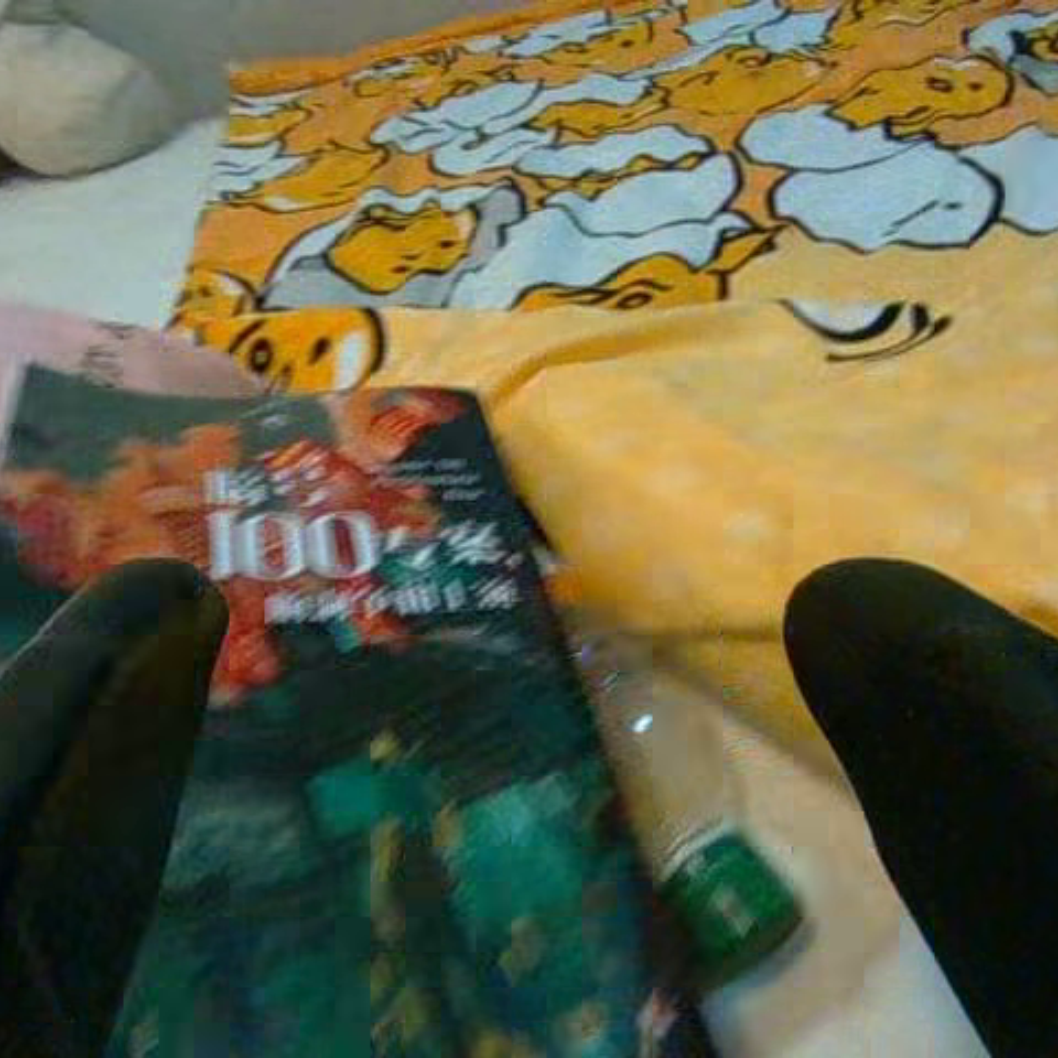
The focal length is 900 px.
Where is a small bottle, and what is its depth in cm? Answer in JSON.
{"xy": [737, 909], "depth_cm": 19.3}
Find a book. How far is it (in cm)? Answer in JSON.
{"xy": [404, 876], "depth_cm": 17.5}
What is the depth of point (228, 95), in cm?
112.3
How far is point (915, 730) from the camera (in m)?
0.079
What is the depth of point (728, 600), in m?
0.227
